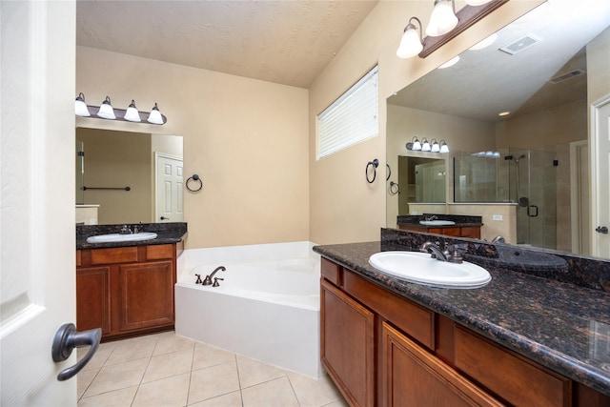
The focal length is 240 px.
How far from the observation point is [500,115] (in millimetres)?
1176

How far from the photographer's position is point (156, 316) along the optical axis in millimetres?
2127

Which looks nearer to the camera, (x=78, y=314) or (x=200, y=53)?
(x=78, y=314)

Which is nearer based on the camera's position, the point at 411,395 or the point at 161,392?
the point at 411,395

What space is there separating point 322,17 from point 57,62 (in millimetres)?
2077

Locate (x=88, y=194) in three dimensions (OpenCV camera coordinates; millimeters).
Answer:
(-2189, -87, 2410)

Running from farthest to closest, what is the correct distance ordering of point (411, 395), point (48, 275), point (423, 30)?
1. point (423, 30)
2. point (411, 395)
3. point (48, 275)

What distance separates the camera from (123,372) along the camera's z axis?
1679 millimetres

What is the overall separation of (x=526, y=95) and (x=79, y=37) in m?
3.49

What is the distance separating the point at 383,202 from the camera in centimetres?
185

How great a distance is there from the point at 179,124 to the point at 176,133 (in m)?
0.11

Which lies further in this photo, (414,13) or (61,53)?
(414,13)

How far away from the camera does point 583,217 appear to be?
89 centimetres

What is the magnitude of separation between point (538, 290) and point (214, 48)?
299cm

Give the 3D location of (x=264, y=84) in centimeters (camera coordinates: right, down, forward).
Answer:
(-51, -151, 302)

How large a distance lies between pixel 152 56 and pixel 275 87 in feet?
4.49

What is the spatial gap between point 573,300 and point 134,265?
267 centimetres

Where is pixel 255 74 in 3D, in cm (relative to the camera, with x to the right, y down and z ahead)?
(-59, -155, 287)

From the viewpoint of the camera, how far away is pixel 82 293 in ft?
6.33

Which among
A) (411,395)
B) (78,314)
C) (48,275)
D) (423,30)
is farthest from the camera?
(78,314)

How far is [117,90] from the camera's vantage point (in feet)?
8.21

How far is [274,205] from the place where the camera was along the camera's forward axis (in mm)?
3133

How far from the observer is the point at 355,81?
2.20 metres
